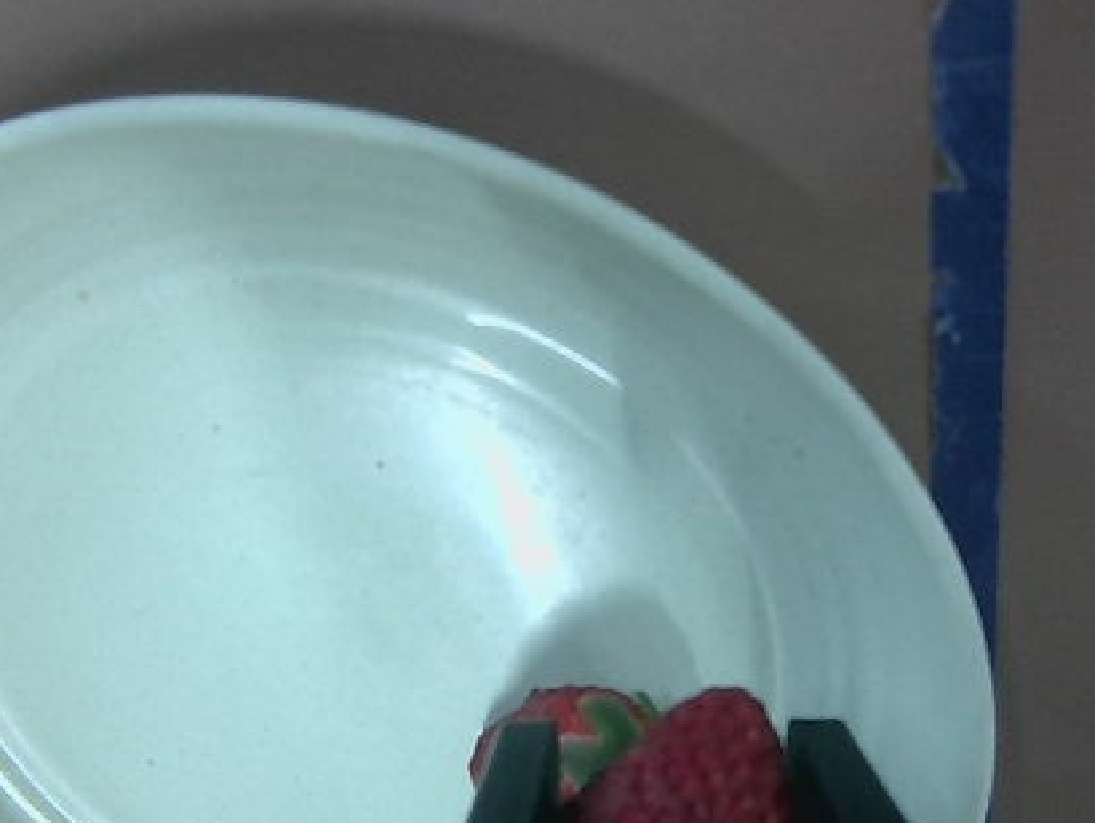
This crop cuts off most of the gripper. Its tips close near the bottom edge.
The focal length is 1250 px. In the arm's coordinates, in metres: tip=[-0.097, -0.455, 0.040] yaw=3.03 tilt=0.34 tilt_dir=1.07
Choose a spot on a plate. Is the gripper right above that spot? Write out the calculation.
Plate: at (180, 450)
Going straight down, the gripper lands at: (675, 795)
Offset right in the picture ≈ -0.078 m
Offset up in the picture ≈ 0.026 m
Picture right, in the arm's axes = (cos(yaw), sin(yaw)) = (cos(3.03), sin(3.03)) = (-0.994, 0.111)
Picture up, in the arm's axes = (-sin(yaw), cos(yaw)) = (-0.111, -0.994)
Move = offset right × picture right + offset up × picture up = -0.078 × (-0.994, 0.111) + 0.026 × (-0.111, -0.994) = (0.075, -0.035) m
New position = tip + move = (-0.097, -0.455) + (0.075, -0.035) = (-0.022, -0.490) m
Length of the move = √(0.075² + (-0.035)²) = 0.083 m
Lined up (within 0.02 m)? 0.083 ≥ 0.02, so no
